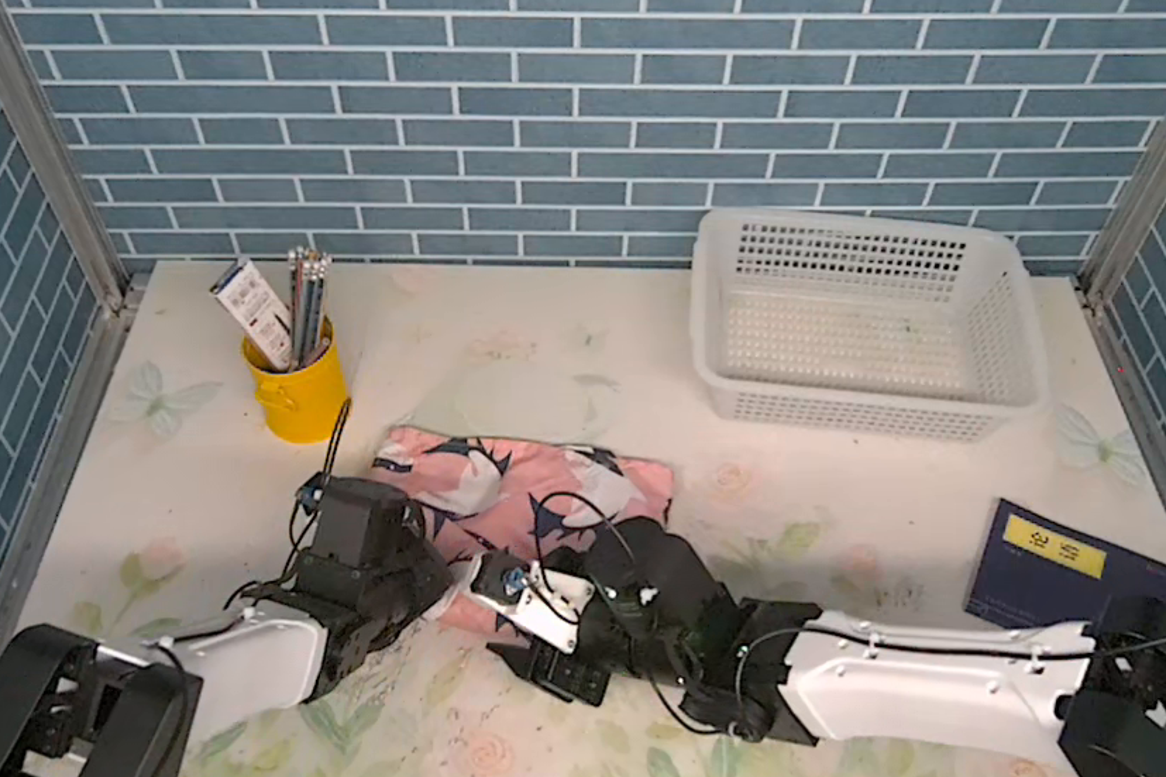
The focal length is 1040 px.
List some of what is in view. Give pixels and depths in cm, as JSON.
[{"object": "white plastic mesh basket", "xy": [843, 326], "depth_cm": 119.0}, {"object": "pens in cup", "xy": [306, 272], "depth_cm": 99.6}, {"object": "white paper card in cup", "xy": [238, 288], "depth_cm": 98.4}]
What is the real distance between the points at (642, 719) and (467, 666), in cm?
16.1
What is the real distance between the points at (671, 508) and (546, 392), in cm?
20.6
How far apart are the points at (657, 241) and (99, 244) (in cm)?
64.9
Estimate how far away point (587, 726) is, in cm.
89.5
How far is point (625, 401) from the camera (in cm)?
111.7
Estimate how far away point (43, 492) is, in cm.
110.1
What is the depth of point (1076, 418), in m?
1.12
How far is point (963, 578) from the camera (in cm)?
98.2
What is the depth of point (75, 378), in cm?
119.5
